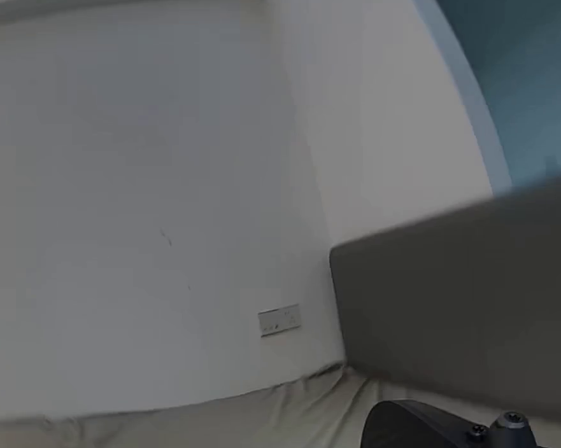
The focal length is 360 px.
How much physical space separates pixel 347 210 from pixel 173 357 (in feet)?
2.787

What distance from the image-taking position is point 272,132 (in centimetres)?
158.1

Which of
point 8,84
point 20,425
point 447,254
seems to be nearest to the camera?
point 447,254

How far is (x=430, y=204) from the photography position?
0.995 meters

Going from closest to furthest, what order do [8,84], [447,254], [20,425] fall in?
[447,254] < [20,425] < [8,84]

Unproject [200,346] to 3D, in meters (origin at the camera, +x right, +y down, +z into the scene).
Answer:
(-0.281, 0.461, 1.286)

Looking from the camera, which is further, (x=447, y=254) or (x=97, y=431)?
(x=97, y=431)

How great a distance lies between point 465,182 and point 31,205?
1.440 metres

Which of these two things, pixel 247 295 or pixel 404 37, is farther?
pixel 247 295

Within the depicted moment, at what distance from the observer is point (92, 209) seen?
1.236 m

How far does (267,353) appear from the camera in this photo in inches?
53.97

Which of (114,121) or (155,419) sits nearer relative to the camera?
(155,419)

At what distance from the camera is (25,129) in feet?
3.894

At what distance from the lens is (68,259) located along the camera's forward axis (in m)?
1.165

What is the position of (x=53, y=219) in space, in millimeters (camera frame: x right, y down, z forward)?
(-846, -18, 1169)

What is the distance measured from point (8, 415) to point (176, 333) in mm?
746

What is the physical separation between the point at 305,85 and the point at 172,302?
1013 millimetres

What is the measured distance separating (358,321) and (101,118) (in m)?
1.293

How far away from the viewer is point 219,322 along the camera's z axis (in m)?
1.329

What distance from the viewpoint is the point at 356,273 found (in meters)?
1.289

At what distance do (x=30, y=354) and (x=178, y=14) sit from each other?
1.700 metres

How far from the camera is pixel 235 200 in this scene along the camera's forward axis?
1452 millimetres

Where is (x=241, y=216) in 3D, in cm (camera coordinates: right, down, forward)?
(-15.7, -2.9, 144.6)
